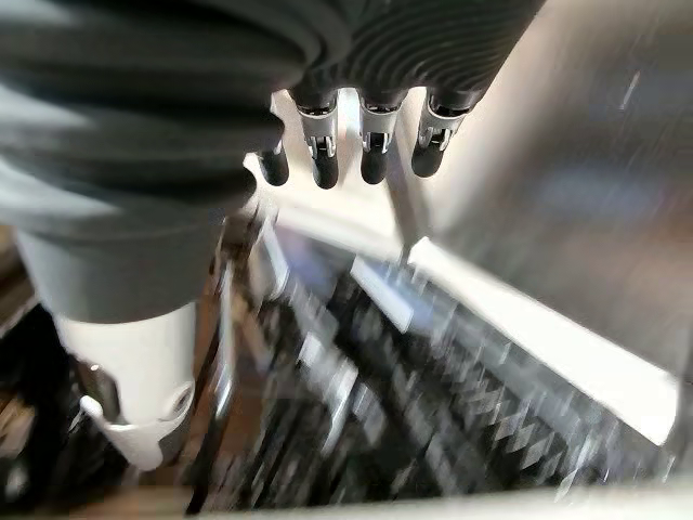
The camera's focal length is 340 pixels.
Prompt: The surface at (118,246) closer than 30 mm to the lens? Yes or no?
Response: no

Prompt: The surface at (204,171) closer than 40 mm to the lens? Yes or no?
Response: no

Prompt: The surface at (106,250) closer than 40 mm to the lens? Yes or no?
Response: no

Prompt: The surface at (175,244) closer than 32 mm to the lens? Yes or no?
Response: no

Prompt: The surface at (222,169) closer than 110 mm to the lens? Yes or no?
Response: yes

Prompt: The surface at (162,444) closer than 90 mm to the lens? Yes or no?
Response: no

